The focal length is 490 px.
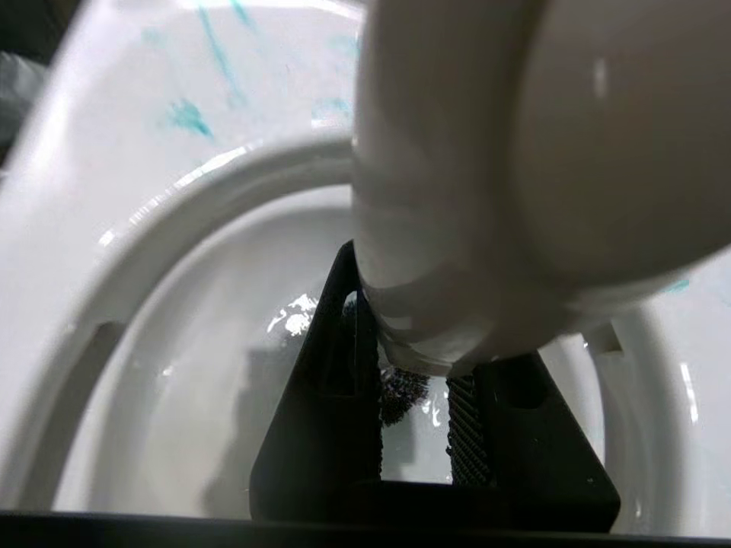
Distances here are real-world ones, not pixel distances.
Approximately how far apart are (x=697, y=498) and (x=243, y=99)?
0.269 meters

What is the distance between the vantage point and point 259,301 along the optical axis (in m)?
0.318

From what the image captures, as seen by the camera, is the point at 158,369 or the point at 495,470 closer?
the point at 495,470

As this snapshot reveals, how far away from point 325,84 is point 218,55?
0.160ft

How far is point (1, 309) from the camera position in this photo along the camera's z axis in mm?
191

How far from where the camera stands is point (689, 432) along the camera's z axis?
0.736ft

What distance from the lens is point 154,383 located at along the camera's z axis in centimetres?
27.9

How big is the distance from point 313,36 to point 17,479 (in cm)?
22.7

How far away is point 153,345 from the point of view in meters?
0.269

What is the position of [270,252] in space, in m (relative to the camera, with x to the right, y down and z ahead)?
(-0.058, -0.013, 0.298)

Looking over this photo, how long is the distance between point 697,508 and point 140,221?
273mm

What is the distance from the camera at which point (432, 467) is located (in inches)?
12.52

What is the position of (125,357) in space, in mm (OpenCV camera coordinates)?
(-125, 43, 253)

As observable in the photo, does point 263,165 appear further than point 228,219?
No

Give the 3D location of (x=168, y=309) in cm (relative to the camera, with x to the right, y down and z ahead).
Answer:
(-10.8, 1.9, 26.7)

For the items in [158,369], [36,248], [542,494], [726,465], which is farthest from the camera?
[158,369]

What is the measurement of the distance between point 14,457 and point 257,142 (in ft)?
0.525

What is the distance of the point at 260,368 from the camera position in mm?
341

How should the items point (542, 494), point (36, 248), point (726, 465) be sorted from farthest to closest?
point (726, 465), point (36, 248), point (542, 494)

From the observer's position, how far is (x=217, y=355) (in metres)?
0.313

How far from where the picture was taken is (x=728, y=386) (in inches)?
8.96

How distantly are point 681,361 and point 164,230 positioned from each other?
9.51 inches

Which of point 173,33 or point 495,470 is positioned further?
point 173,33
